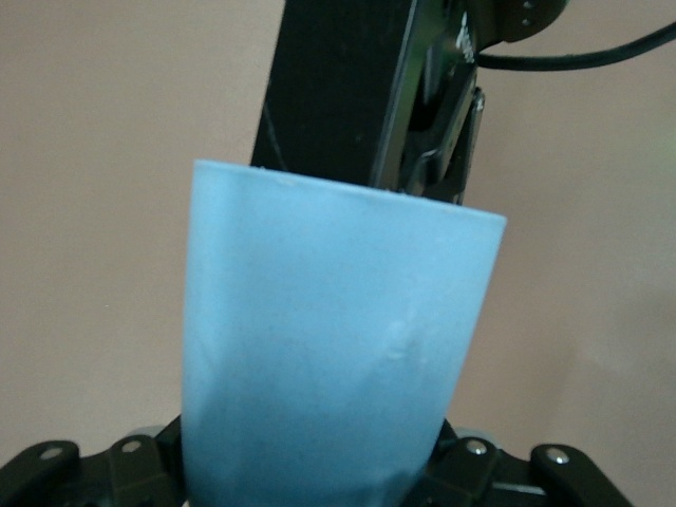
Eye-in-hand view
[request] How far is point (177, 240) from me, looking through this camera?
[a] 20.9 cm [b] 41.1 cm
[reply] b
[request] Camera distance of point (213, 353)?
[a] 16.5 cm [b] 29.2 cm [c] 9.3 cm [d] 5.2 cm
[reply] c
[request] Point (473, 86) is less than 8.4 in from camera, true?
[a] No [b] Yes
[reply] b
